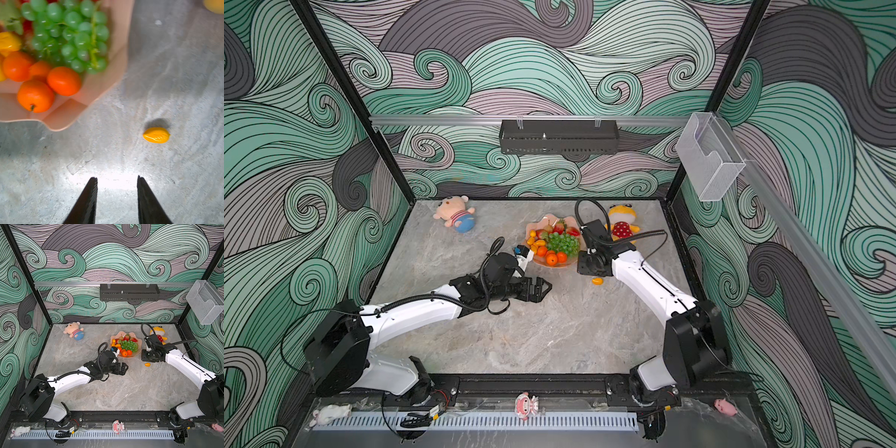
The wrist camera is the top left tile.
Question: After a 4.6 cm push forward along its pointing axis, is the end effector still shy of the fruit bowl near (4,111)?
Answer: yes

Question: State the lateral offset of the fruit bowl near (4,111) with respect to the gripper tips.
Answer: Just about 0.153 m to the left.

